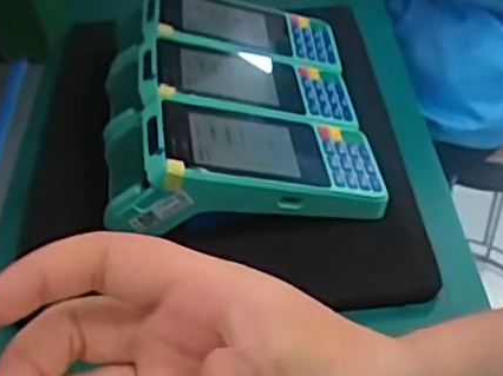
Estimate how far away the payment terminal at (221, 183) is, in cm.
46.9
